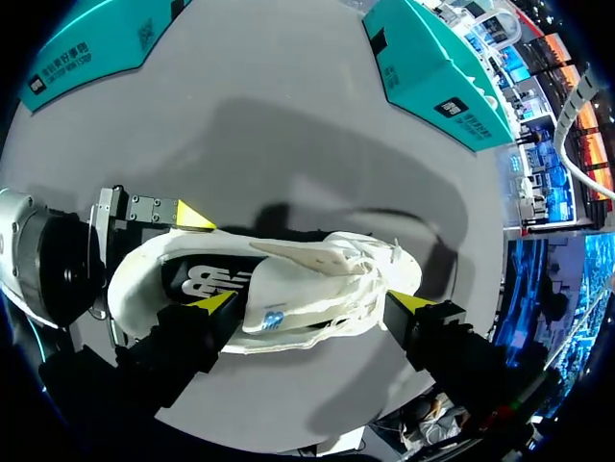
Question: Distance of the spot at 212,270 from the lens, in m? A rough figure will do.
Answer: 0.14 m, roughly.

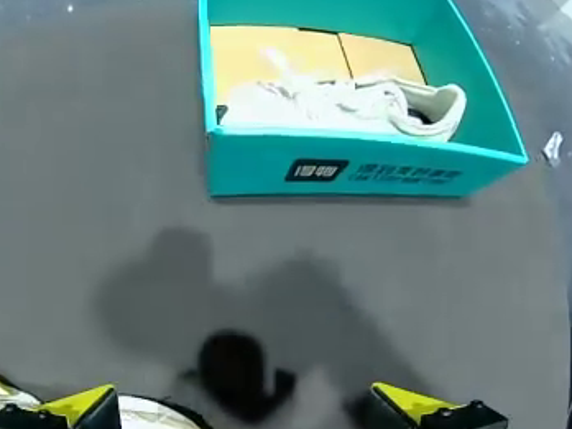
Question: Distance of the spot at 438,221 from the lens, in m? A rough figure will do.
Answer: 0.45 m, roughly.

